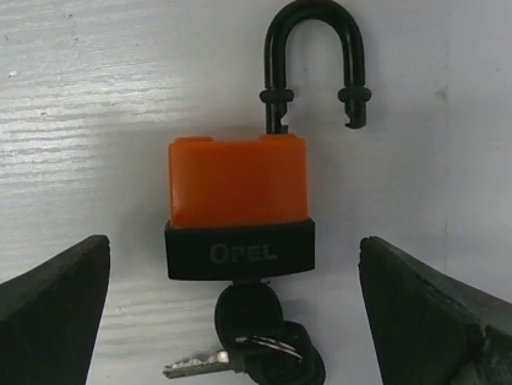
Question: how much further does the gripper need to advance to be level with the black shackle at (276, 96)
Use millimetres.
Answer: ~35 mm

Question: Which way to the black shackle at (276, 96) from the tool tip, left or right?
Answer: right

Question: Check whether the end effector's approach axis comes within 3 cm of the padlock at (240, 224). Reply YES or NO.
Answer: YES

